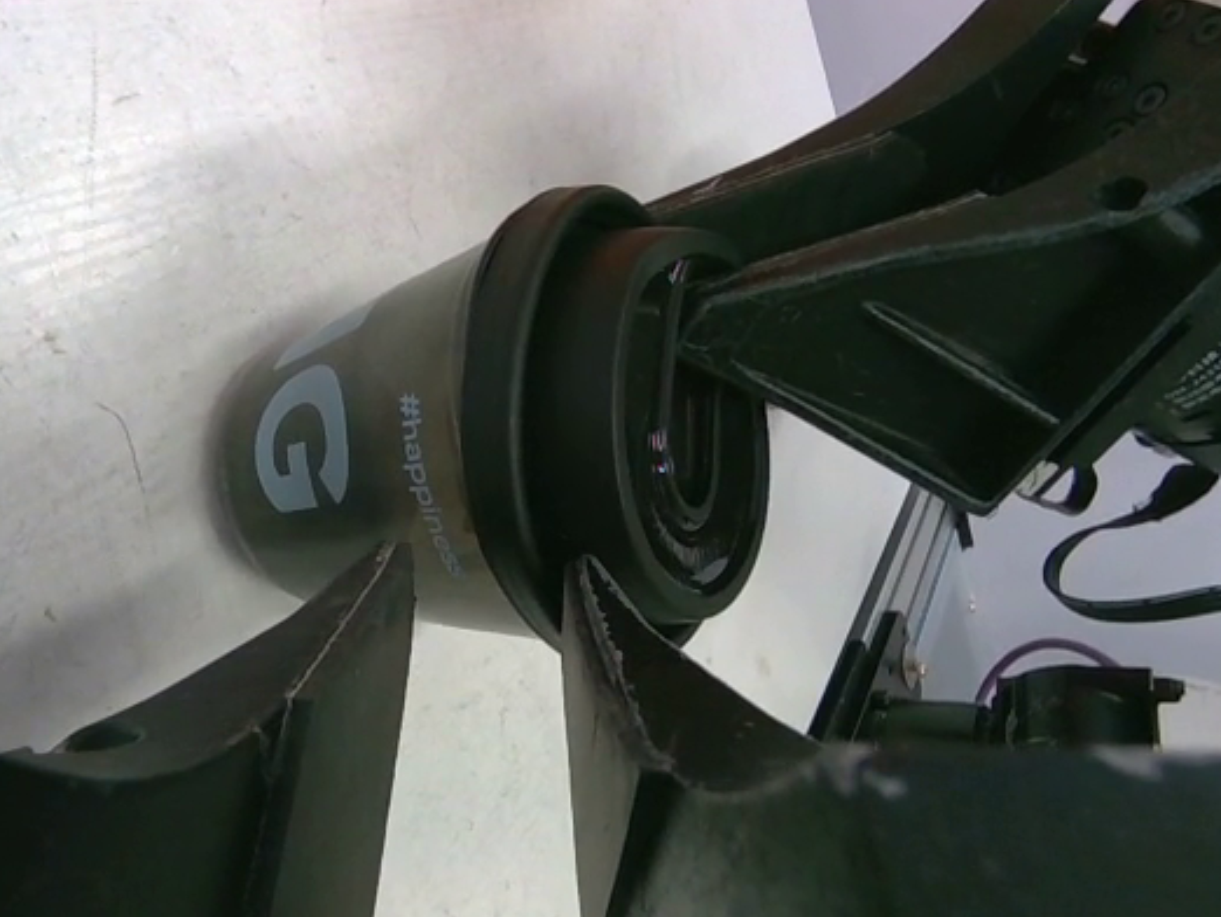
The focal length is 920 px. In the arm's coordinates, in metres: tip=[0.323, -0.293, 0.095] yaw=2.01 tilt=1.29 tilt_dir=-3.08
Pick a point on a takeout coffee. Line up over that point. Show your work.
Takeout coffee: at (354, 443)
Going straight down, the gripper lands at: (481, 570)
Gap right in the picture ≈ -0.007 m
Gap up in the picture ≈ 0.023 m
Picture right, in the arm's axes = (cos(yaw), sin(yaw)) = (cos(2.01), sin(2.01)) = (-0.425, 0.905)
Picture up, in the arm's axes = (-sin(yaw), cos(yaw)) = (-0.905, -0.425)
Move = gap right * picture right + gap up * picture up = -0.007 * (-0.425, 0.905) + 0.023 * (-0.905, -0.425) = (-0.018, -0.016) m
Goal = tip + move = (0.323, -0.293) + (-0.018, -0.016) = (0.305, -0.309) m
Distance to move = sqrt((-0.018)^2 + (-0.016)^2) = 0.024 m
Lined up before moving (within 0.02 m)? 0.024 >= 0.02, so no
